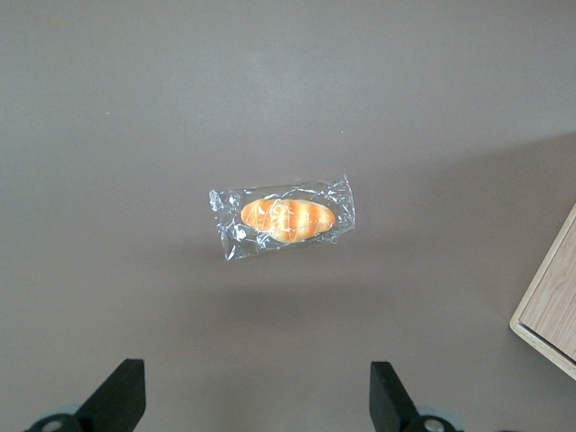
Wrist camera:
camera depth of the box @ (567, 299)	50.1 cm
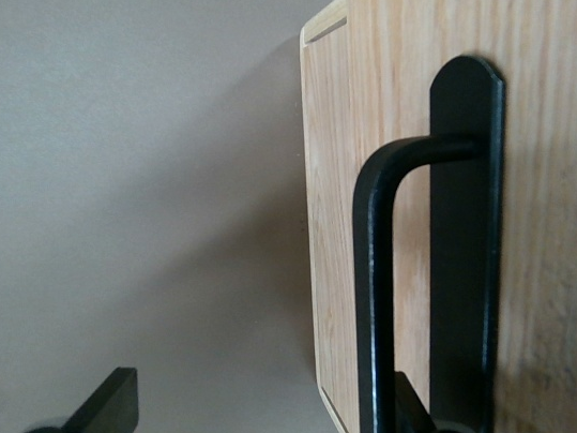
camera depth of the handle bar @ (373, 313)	11.3 cm
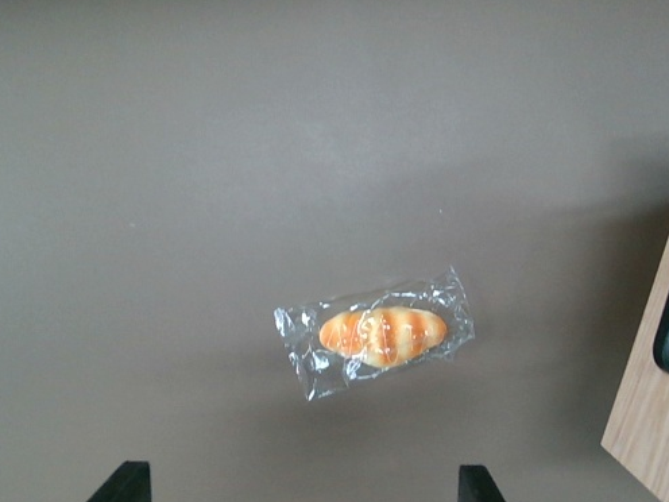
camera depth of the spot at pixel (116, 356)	57.4 cm
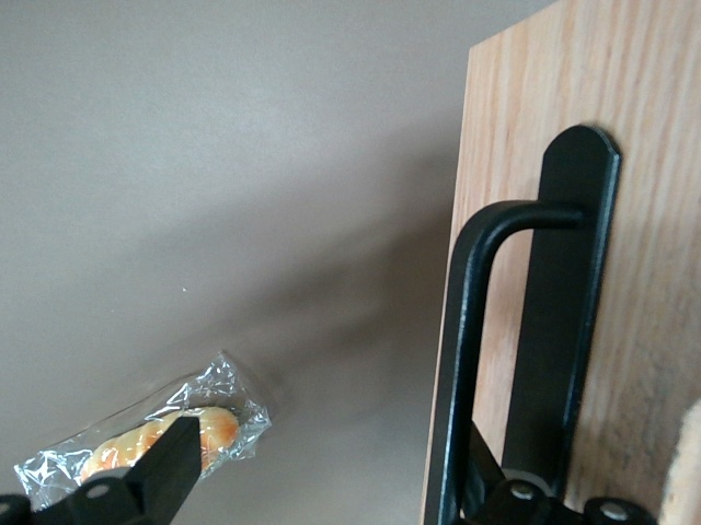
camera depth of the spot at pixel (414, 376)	40.5 cm
